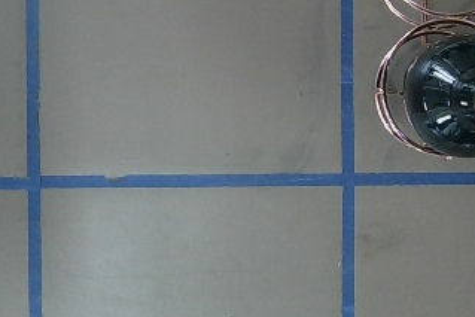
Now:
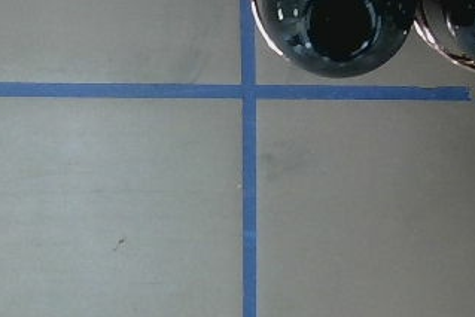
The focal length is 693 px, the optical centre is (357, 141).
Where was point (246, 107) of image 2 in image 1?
[346, 193]
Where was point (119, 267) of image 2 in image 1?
out of view
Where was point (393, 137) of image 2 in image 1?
out of view
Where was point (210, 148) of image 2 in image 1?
[314, 230]
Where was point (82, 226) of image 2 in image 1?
[196, 305]
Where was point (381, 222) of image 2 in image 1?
[466, 295]
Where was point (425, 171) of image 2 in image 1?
out of view
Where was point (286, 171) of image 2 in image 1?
[381, 250]
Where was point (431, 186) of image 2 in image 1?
out of view
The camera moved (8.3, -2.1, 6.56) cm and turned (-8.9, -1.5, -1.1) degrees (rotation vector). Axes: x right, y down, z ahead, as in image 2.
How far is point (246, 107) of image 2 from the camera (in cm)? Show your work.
In image 1: (346, 193)
Lens distortion: small
Without the rotation = (346, 193) rotated by (8.9, 1.5, 1.1) degrees = (364, 85)
Disparity in x = 364 - 246 = 118 px
Pixels from centre = 364 - 357 = 7 px
Depth = (focal length * move right - pixels from centre * move ahead) / disparity = (693 * 8.3 - 7 * 6.56) / 118 = (5751.9 - 45.92) / 118 = 5705.98 / 118 = 48.4 cm
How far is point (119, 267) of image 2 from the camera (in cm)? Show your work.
In image 1: out of view, so can't triangulate
Estimated depth ~ 50.6 cm
